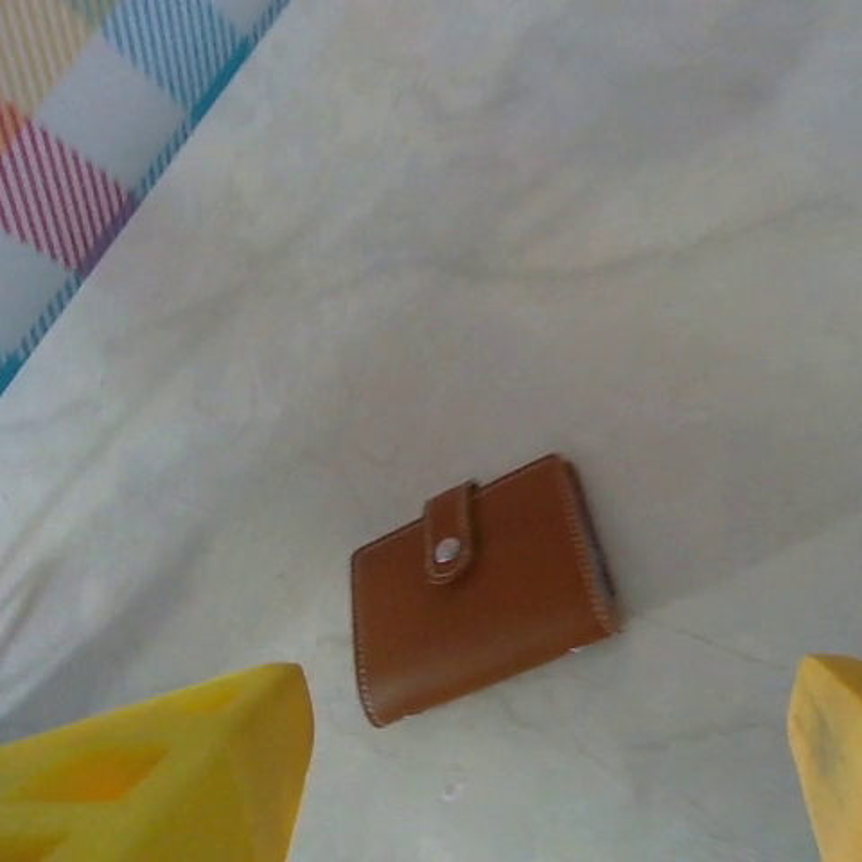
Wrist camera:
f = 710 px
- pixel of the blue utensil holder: not in frame
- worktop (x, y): (726, 270)
